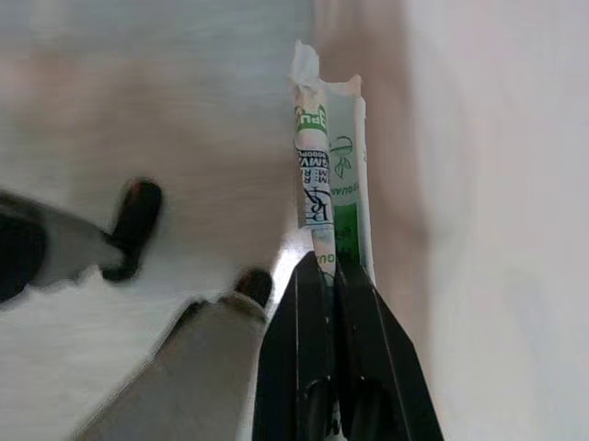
> I want to know how far pixel (419, 138) is from the camera.
[A] 59.6 centimeters
[B] 34.4 centimeters
[C] 103.2 centimeters
[D] 19.9 centimeters
D
> Compute the depth of pixel (325, 118) in camera coordinates.
[A] 22.9 centimeters
[B] 11.3 centimeters
[C] 94.4 centimeters
[D] 46.5 centimeters
B
> Find the depth of pixel (314, 303).
[A] 13.4 centimeters
[B] 22.7 centimeters
[C] 7.9 centimeters
[D] 38.5 centimeters
C
> depth of pixel (465, 194)
[A] 11.6 centimeters
[B] 33.1 centimeters
[C] 19.6 centimeters
[D] 6.8 centimeters
C
> Which of these is closer to the viewer: pixel (502, 254) or pixel (296, 151)?
[A] pixel (296, 151)
[B] pixel (502, 254)
A
> How far apart are pixel (419, 138) and pixel (314, 303) in real space, point to point?
[A] 10.5 centimeters
[B] 29.3 centimeters
[C] 14.8 centimeters
[D] 20.8 centimeters
C
> Find the depth of pixel (317, 295).
[A] 8.1 centimeters
[B] 14.5 centimeters
A
> what's the real distance pixel (502, 254) to pixel (465, 194)
[A] 3.7 centimeters
[B] 7.3 centimeters
[C] 14.3 centimeters
[D] 1.9 centimeters
A
